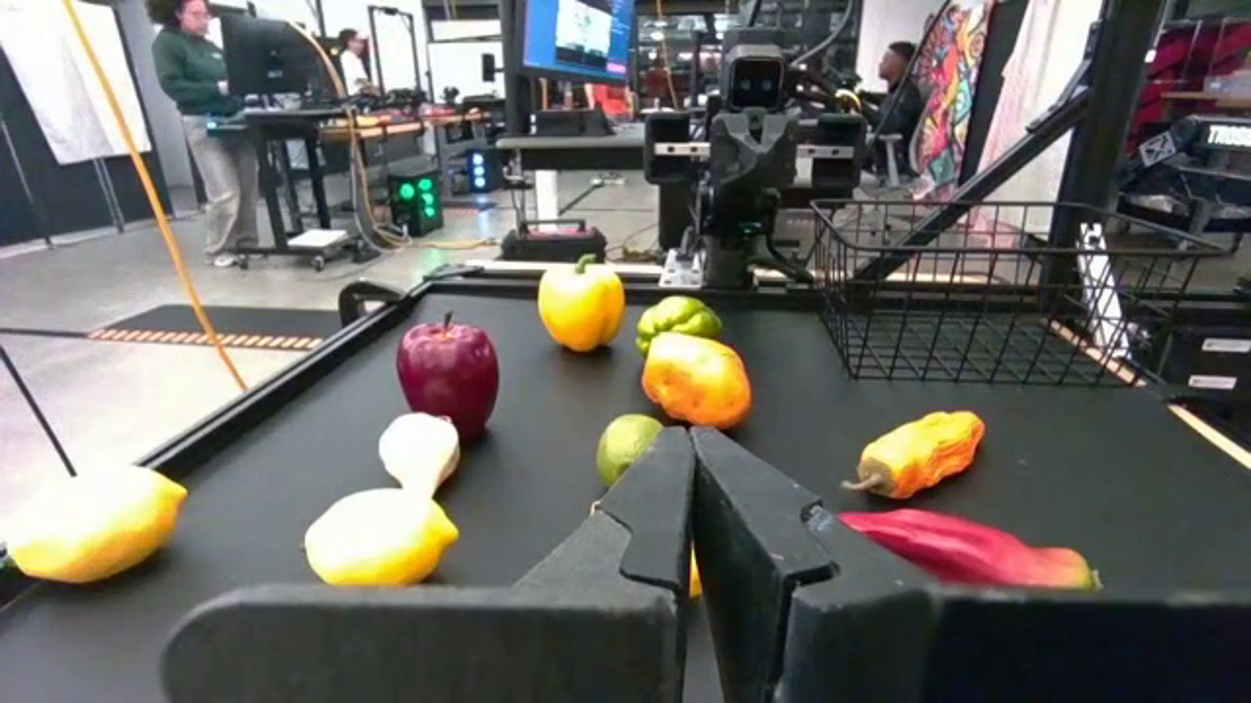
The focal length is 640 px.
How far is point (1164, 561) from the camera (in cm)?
33.5
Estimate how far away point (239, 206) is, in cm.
425.9
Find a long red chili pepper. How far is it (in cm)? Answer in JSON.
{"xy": [962, 549], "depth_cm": 31.1}
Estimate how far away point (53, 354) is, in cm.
282.7
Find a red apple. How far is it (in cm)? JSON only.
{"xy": [444, 360], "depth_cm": 43.7}
